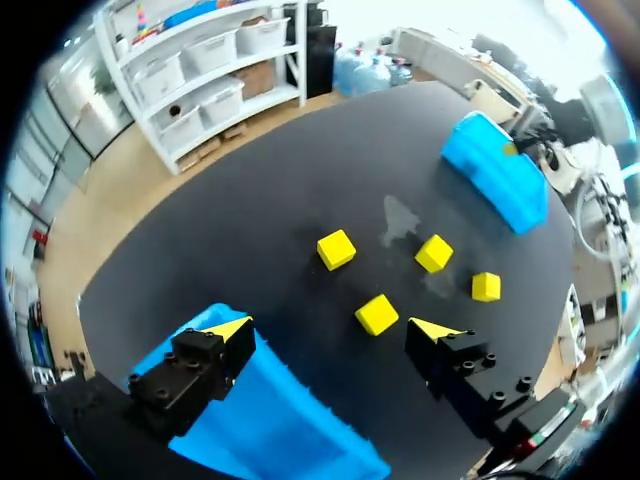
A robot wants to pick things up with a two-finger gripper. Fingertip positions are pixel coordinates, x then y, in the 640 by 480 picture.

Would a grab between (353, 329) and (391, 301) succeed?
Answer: Yes

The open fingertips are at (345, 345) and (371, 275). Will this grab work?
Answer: No

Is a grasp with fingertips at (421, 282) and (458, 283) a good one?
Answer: No

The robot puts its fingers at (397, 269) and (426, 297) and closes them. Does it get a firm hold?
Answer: No

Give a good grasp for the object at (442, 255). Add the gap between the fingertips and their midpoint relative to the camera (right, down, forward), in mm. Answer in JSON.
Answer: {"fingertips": [[415, 242], [443, 270]], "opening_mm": 53, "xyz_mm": [126, 15, 245]}

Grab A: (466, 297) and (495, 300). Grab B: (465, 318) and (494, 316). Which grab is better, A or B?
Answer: A

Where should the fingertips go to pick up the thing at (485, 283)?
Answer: [[479, 262], [487, 317]]

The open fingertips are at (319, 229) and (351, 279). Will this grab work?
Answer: Yes

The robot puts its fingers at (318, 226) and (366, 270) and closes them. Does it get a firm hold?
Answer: Yes

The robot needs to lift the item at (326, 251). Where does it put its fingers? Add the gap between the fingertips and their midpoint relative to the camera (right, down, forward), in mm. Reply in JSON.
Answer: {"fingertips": [[314, 265], [353, 242]], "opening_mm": 52, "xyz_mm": [6, 11, 238]}

